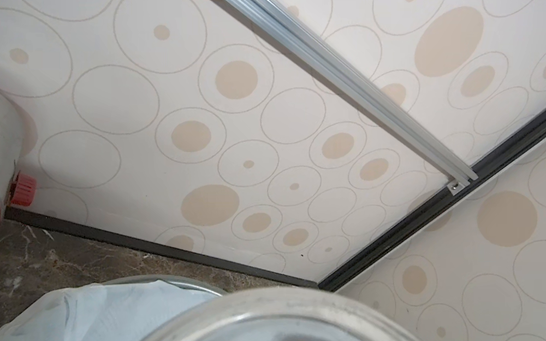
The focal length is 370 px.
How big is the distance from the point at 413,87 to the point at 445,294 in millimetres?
425

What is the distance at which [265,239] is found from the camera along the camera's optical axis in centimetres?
77.6

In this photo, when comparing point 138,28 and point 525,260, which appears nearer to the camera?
point 138,28

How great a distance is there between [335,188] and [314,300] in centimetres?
63.6

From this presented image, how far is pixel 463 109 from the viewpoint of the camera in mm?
646

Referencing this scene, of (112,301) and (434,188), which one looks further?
(434,188)

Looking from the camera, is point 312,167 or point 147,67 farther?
point 312,167

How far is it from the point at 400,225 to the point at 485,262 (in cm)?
18.8

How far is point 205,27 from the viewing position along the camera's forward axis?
1.457 ft

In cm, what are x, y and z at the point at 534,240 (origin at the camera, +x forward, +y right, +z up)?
(66.7, 48.6, -12.2)

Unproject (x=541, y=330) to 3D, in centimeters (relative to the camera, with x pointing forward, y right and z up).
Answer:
(61.9, 46.5, -25.9)

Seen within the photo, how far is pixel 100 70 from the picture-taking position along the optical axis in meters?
0.451

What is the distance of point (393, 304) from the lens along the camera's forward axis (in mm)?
824

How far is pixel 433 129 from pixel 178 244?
52.3cm

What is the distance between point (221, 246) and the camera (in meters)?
0.755

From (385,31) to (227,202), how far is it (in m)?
0.376

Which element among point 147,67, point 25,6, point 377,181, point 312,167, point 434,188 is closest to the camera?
point 25,6

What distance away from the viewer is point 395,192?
76.9 cm

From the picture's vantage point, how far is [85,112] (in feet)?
1.588

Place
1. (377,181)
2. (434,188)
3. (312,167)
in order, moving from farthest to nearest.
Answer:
(434,188), (377,181), (312,167)

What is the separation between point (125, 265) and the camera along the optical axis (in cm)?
58.7

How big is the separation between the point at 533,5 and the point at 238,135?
0.472 metres

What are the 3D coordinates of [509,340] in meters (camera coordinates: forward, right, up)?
(0.648, 0.427, -0.287)
